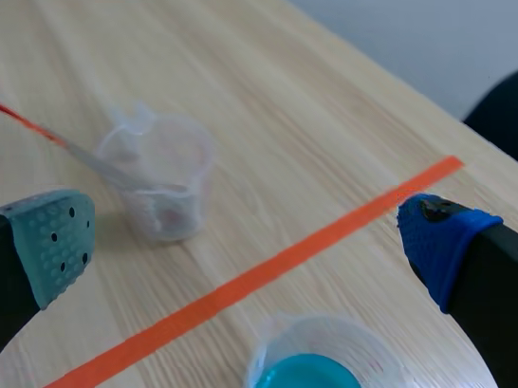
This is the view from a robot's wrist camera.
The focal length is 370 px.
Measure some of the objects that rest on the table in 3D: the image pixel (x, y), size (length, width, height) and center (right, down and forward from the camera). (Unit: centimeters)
clear plastic measuring cup: [172, 155]; [21.0, 8.6, 8.5]; [-11.7, -5.0, 37.9] cm

